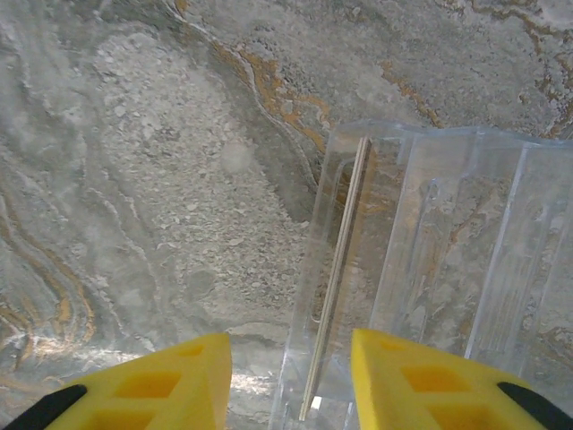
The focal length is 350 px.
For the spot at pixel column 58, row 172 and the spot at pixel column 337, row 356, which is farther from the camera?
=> spot at pixel column 337, row 356
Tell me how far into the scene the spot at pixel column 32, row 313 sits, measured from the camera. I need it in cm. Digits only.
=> 14.3
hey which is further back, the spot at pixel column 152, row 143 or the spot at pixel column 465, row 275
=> spot at pixel column 465, row 275
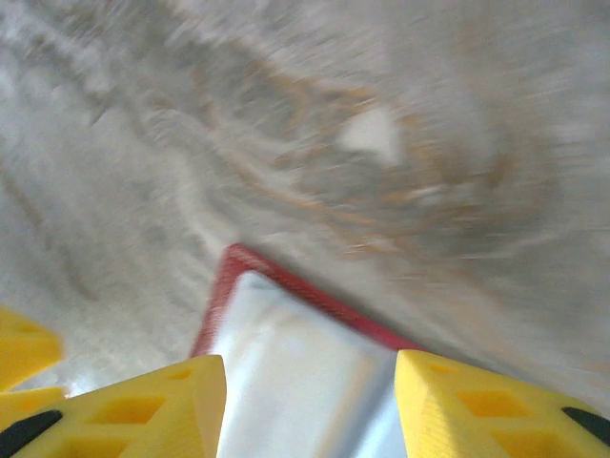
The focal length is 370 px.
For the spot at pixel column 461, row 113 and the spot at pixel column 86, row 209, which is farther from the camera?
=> spot at pixel column 86, row 209
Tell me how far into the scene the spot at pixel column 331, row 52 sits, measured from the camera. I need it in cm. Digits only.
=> 12.8
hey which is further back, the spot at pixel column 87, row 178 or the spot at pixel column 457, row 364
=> spot at pixel column 87, row 178
